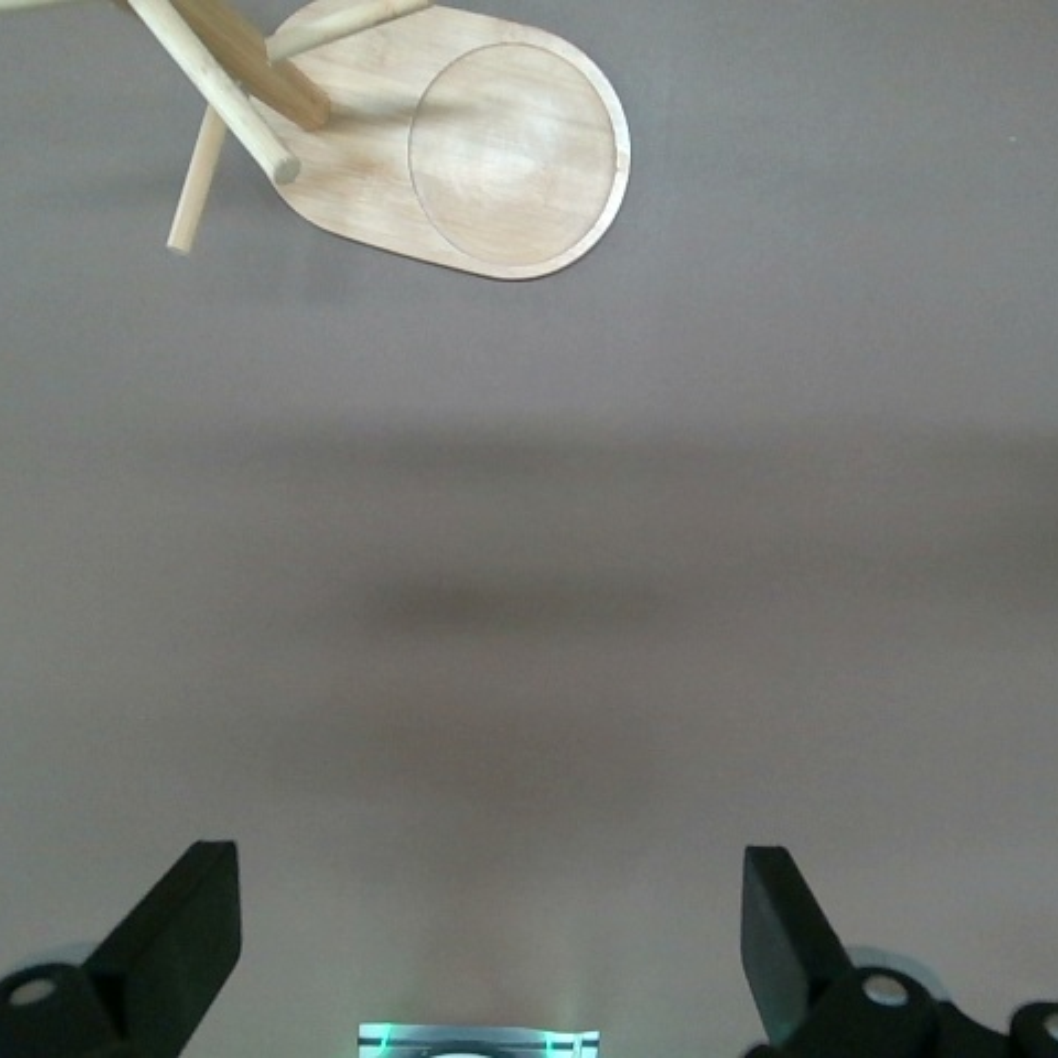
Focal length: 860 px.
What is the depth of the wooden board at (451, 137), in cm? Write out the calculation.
Real size ≈ 17.3 cm
Opposite edges: (332, 107), (627, 181)
Size in pixels = √((627 − 332)² + (181 − 107)²) = 304 px
Depth = focal length × real size / size in pixels = 860 × 17.3 / 304 = 48.9 cm
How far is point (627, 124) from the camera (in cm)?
49.2
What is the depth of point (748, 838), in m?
0.64
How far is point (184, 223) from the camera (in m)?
0.35
